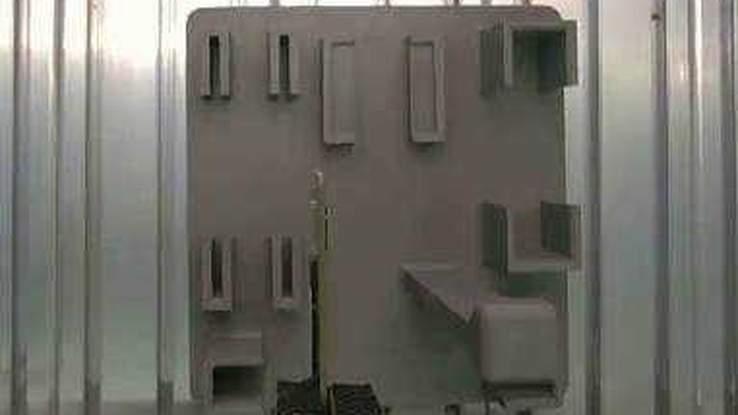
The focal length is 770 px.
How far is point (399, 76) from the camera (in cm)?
42.0
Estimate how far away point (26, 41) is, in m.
0.425
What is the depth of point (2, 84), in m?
0.421
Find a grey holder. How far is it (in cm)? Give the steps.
Position in the image: (425, 111)
Edges: (380, 7), (387, 403)
Size in pixels = sqrt((387 - 380)^2 + (403 - 7)^2) = 396 px
Real size: about 21.5 cm
Distance from the camera = focal length * real size / size in pixels = 770 * 21.5 / 396 = 41.8 cm
